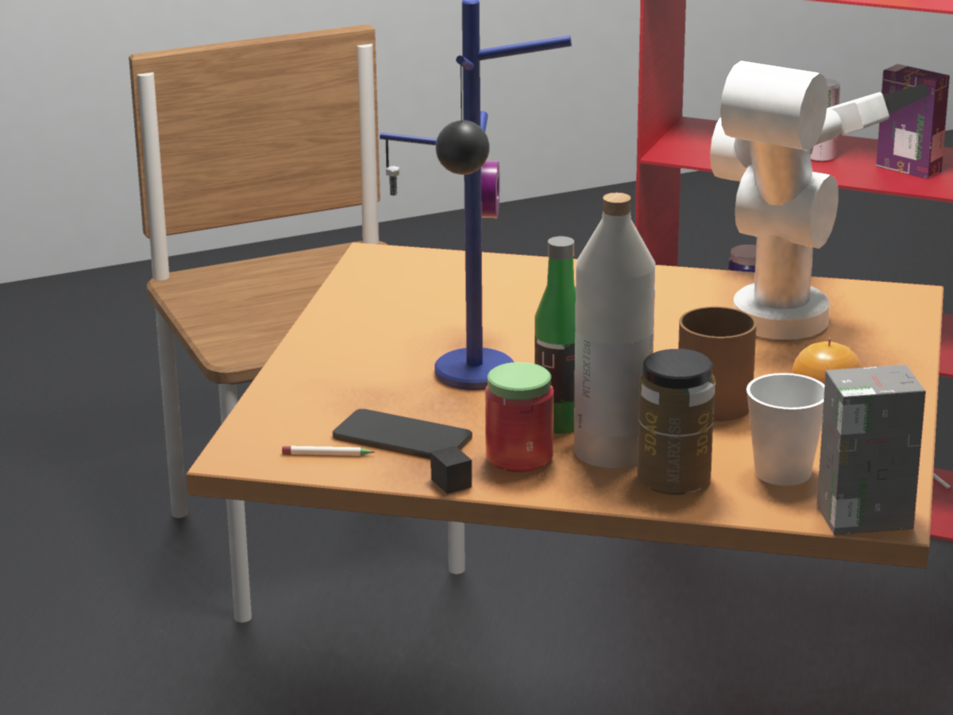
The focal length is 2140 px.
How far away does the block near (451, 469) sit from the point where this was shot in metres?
2.37
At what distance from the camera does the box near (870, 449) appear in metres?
2.25
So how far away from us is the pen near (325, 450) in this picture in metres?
2.47
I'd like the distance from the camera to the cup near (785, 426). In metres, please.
2.35
